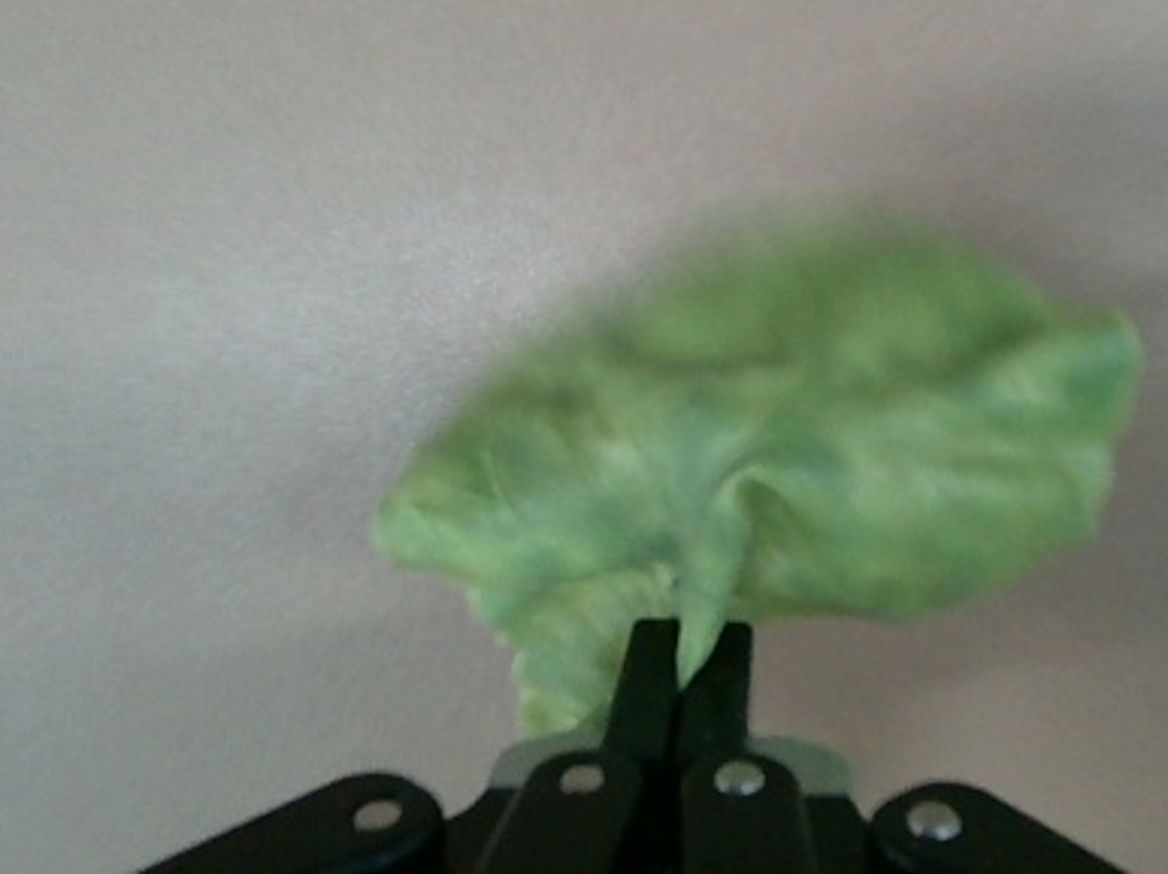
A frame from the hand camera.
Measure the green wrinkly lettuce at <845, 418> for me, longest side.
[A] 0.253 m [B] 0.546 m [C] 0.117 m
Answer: C
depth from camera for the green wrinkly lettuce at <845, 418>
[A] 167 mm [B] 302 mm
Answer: A
